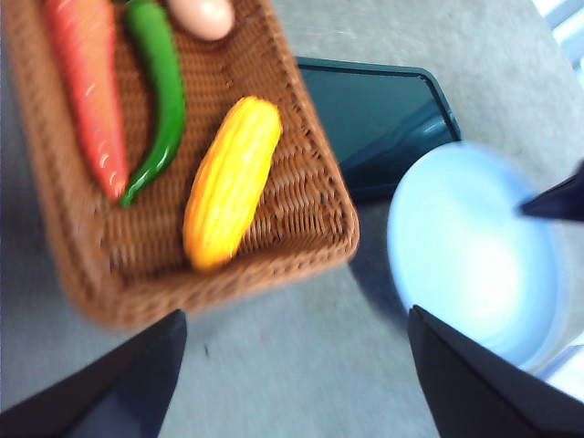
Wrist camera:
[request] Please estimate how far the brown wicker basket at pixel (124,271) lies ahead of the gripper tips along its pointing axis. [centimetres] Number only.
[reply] 13
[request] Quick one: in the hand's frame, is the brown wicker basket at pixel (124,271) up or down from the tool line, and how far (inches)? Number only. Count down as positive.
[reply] 2
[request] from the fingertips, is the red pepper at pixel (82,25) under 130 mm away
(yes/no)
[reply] No
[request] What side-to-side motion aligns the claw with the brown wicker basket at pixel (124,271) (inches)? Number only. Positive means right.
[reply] -4
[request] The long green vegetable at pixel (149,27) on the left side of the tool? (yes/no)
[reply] Yes
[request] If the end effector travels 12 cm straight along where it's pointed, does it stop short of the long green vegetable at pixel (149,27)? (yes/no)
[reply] Yes
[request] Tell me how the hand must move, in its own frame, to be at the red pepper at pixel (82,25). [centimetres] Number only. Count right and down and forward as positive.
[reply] [-14, -9, 19]
